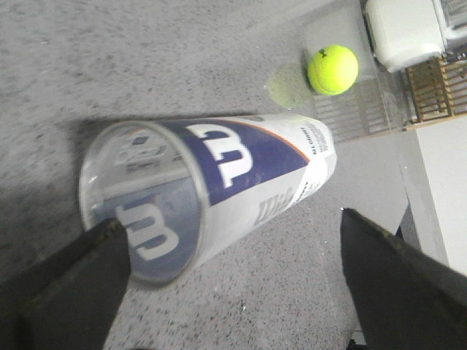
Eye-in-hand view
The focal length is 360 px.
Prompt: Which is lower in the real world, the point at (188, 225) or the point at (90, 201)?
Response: point at (90, 201)

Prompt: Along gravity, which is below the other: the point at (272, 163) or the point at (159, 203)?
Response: point at (159, 203)

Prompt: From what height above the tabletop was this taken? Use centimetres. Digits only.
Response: 14.9

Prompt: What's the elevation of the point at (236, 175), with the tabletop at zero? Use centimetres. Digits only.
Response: 6.5

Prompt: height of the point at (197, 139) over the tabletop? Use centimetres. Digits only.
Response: 5.7

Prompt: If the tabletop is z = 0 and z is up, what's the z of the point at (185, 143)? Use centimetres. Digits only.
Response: 5.7

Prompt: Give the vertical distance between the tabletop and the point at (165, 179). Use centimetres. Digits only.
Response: 2.4

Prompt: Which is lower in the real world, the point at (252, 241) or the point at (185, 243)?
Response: point at (252, 241)

